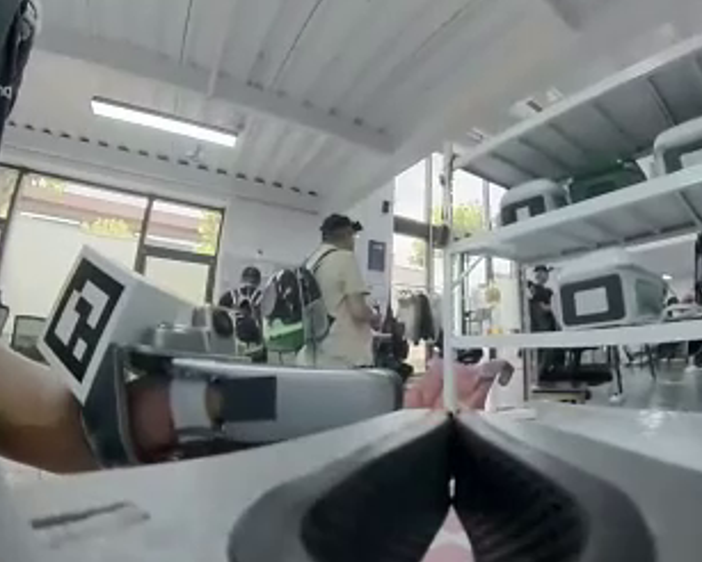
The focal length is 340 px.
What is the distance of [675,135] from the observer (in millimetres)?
745

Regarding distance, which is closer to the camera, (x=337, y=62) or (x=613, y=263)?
(x=613, y=263)

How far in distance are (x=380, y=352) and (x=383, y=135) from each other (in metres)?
2.888

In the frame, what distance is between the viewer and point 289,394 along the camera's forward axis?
0.510 ft

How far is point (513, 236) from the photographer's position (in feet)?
4.098

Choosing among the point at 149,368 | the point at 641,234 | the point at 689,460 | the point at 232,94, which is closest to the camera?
the point at 149,368

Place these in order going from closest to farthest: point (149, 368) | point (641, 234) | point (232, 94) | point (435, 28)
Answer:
1. point (149, 368)
2. point (641, 234)
3. point (435, 28)
4. point (232, 94)

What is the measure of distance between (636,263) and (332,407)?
1108 mm

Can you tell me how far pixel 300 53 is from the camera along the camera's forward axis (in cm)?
219.1

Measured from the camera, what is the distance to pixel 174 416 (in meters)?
0.158

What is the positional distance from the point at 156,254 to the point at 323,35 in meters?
3.035

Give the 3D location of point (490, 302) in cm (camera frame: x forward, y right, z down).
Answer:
(140.9, 59.3, 10.4)

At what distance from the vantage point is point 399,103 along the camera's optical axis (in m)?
2.617

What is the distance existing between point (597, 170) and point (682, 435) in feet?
3.458

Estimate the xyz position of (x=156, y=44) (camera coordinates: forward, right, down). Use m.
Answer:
(2.139, -1.506, -1.606)

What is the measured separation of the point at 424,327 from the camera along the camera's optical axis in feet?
15.467

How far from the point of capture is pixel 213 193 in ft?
13.272

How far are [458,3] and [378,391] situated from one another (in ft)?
7.433

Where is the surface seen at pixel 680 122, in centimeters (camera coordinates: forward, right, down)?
(92.5, 136.0, -66.6)

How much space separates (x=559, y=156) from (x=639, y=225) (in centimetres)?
52.3

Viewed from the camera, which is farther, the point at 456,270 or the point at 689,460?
the point at 456,270

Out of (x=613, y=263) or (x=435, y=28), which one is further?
(x=435, y=28)

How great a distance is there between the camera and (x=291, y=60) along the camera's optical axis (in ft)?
7.420
